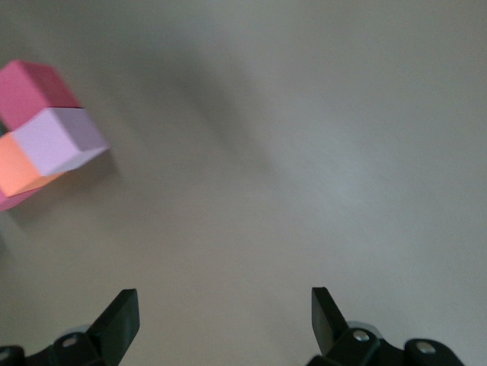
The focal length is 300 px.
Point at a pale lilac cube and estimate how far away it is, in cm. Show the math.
Pixel: (62, 139)
Endpoints: (30, 159), (91, 118)
Apparent span = √((91 - 30)² + (159 - 118)²) = 73 px
Physical span ≈ 8.8 cm
Distance = focal length × physical span / apparent span = 300 × 8.8 / 73 = 36.2 cm
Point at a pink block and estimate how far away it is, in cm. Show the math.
Pixel: (31, 87)
Endpoints: (22, 61), (40, 111)
Apparent span = √((40 - 22)² + (111 - 61)²) = 53 px
Physical span ≈ 5.9 cm
Distance = focal length × physical span / apparent span = 300 × 5.9 / 53 = 33.4 cm
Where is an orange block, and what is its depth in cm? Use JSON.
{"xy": [20, 177], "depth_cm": 35.3}
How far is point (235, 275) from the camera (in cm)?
42.8
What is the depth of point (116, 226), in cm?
42.4
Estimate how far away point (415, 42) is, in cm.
34.7
